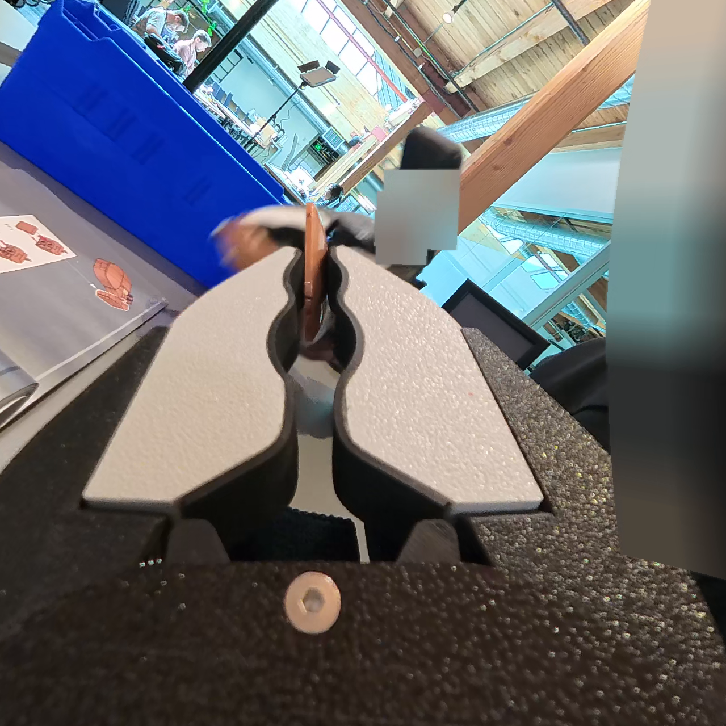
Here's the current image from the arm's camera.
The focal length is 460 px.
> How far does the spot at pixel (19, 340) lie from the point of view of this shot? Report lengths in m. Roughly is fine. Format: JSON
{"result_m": 0.17}
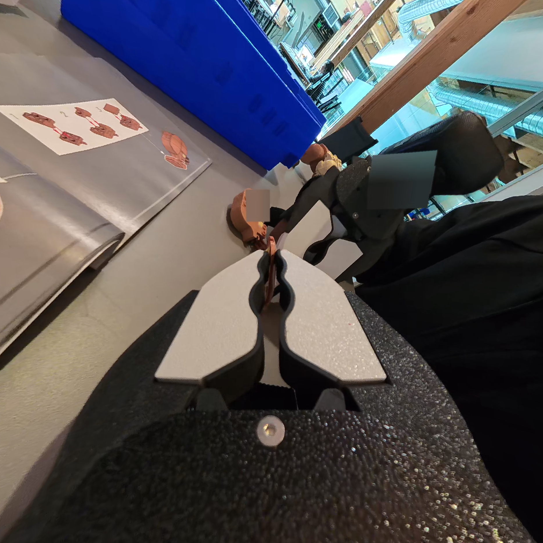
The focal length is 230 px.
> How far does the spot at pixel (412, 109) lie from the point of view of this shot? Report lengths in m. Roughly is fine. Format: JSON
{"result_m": 4.31}
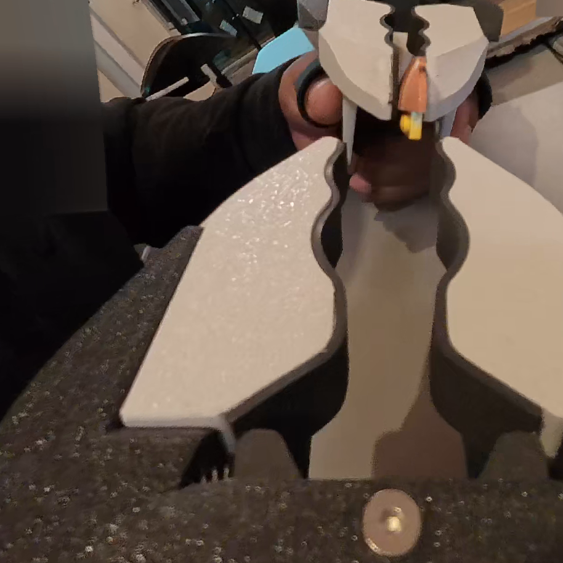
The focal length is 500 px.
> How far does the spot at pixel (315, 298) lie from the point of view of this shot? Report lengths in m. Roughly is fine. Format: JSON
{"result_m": 0.08}
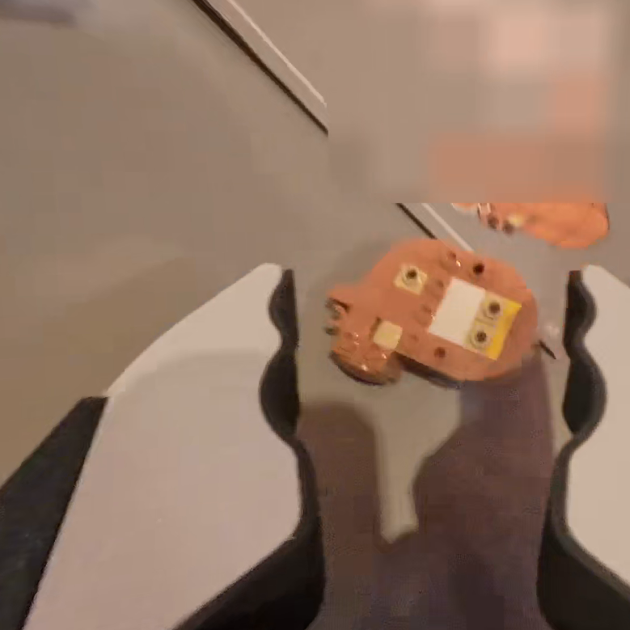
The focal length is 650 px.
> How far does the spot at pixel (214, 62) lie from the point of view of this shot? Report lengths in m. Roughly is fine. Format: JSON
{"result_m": 0.23}
